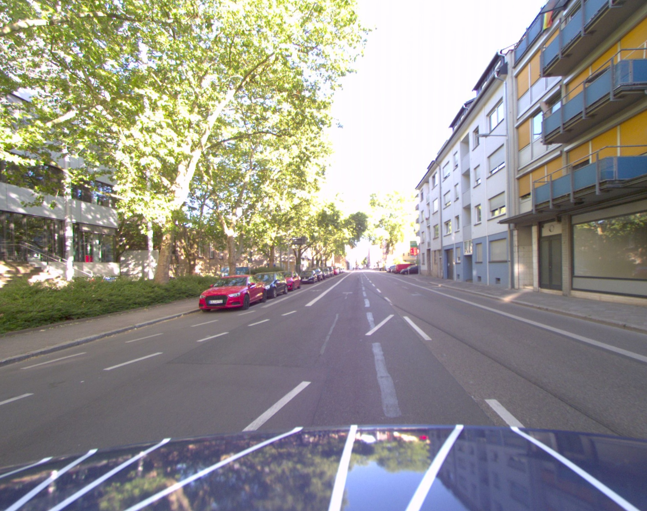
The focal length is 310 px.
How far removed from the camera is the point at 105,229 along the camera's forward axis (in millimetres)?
28911

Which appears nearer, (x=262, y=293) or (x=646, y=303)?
(x=646, y=303)

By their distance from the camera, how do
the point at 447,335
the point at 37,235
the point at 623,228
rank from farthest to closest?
1. the point at 37,235
2. the point at 623,228
3. the point at 447,335

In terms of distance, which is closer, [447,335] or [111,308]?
[447,335]

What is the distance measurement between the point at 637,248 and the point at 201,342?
16345mm

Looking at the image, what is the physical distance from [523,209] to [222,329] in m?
15.6

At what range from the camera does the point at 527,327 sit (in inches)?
307

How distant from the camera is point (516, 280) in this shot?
16065 mm

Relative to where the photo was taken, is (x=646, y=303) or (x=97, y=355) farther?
(x=646, y=303)

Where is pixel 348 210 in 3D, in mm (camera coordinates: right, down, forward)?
(4445, -7085, 50700)

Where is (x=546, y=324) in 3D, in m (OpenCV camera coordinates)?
(6.32, 1.94, 8.13)

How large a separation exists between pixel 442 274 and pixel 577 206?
21.5 meters

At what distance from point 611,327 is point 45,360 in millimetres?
13056

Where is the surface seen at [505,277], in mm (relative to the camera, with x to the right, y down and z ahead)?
(10828, 1300, 17370)

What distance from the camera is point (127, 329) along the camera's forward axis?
32.4 ft

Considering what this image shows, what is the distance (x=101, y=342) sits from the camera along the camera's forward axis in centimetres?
858

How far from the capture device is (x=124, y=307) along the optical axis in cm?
1244

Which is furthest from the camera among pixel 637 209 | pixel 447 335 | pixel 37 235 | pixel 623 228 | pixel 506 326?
pixel 37 235

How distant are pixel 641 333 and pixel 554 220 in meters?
8.03

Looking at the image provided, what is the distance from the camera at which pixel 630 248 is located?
1153cm

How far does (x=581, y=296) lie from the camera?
36.9 feet

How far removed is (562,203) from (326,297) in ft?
38.3

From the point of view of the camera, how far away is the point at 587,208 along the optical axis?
10891 millimetres
